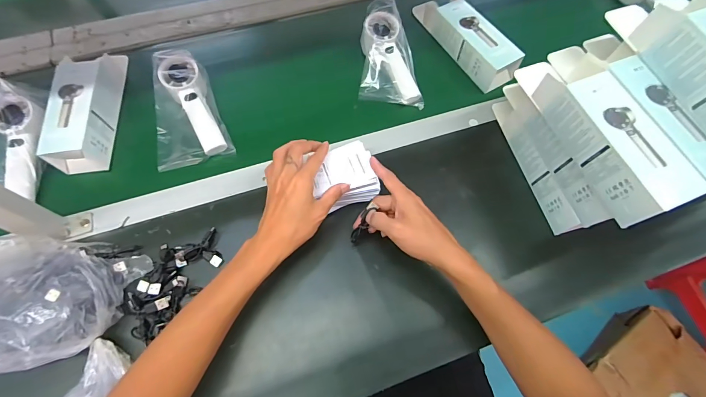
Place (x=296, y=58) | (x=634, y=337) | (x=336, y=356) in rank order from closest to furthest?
(x=336, y=356) < (x=296, y=58) < (x=634, y=337)

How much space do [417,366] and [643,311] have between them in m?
1.07

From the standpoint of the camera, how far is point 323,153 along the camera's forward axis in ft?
1.45

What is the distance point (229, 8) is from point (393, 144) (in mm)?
414

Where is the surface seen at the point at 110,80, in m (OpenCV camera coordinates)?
(-0.396, -0.192, 0.568)

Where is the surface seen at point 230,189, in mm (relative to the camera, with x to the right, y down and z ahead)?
(-184, -14, 522)

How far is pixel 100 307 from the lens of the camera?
405 millimetres

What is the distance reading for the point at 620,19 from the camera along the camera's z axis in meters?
0.42

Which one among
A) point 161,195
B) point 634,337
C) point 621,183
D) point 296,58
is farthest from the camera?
point 634,337

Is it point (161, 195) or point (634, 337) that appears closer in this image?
point (161, 195)

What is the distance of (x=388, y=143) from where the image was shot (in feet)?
1.89

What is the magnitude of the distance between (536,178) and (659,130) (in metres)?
0.17

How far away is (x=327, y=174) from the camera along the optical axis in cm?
46.3

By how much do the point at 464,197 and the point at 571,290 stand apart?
20.5 cm

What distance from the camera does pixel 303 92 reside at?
768 millimetres

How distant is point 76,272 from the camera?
0.40m

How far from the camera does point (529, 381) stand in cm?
37.8

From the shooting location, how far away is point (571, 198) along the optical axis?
454 millimetres

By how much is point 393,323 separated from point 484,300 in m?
0.12

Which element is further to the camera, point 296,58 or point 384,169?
point 296,58

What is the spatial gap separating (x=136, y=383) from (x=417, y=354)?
30.3cm

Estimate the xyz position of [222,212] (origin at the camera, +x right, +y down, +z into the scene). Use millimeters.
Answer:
(-188, 20, 501)

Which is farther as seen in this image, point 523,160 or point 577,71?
point 523,160
